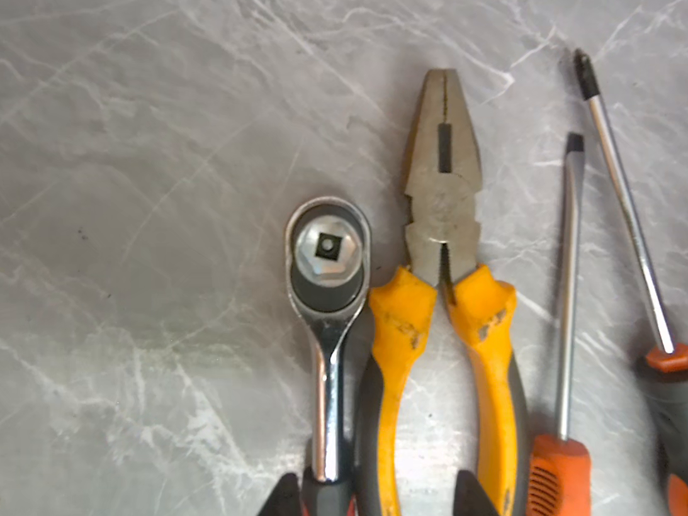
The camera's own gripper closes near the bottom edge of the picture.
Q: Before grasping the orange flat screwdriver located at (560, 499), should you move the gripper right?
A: Yes
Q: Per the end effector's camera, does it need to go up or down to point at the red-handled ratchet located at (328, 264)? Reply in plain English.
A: Move up in the image.
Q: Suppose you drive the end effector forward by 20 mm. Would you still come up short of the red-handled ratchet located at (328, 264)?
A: Yes
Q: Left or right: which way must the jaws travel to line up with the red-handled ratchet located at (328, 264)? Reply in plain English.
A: Confirmed: left.
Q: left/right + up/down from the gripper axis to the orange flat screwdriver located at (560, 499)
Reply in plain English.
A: The gripper should go 60 mm right and 40 mm down.
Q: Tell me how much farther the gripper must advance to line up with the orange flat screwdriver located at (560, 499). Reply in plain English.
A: The orange flat screwdriver located at (560, 499): 27 mm.
